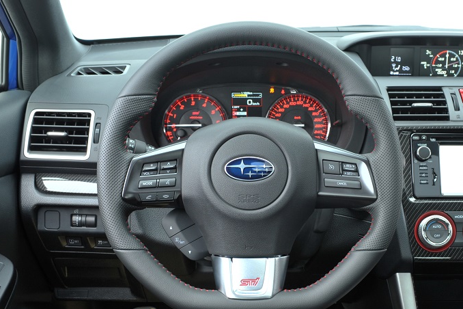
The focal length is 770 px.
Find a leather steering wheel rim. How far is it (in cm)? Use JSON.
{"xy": [145, 102], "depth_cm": 96.4}
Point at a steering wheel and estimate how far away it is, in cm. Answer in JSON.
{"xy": [250, 184], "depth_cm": 96.0}
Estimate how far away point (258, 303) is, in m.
0.955
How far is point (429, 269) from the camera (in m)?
1.220
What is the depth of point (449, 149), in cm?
120.1
